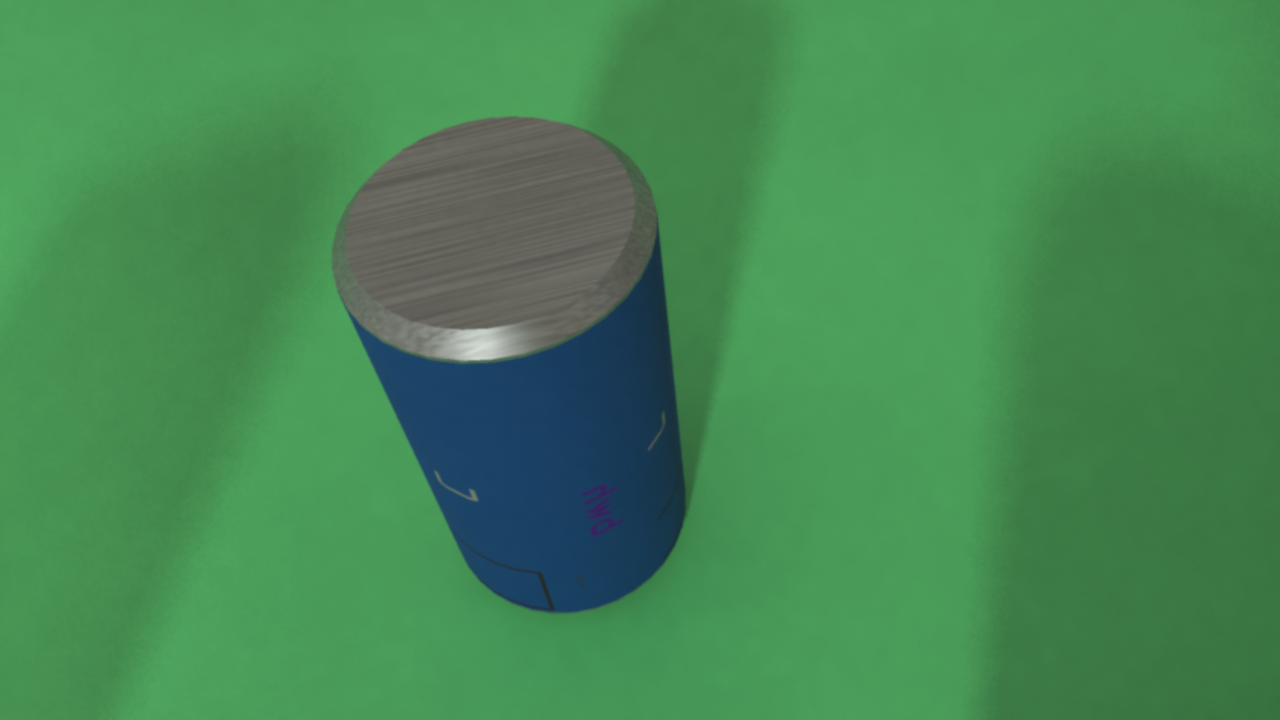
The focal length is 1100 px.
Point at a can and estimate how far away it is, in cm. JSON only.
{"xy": [525, 352], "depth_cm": 20.2}
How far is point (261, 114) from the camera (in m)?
0.43
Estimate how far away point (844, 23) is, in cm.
43.7
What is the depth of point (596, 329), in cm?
20.7
